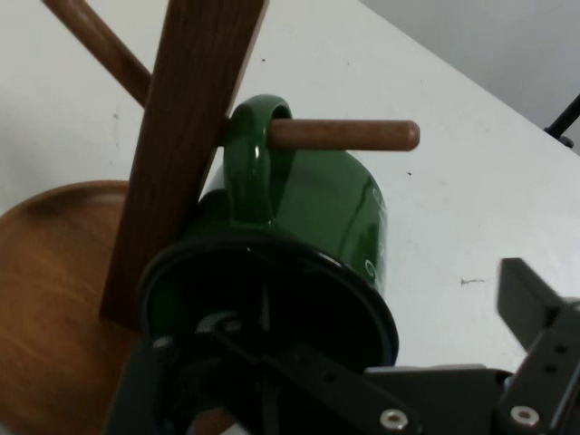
Q1. The post at pixel [185, 154] and the mug at pixel [318, 204]: distance? In mm, please.
A1. approx. 46 millimeters

Q2. What length does the peg have? In mm, please.
A2. approx. 45 millimeters

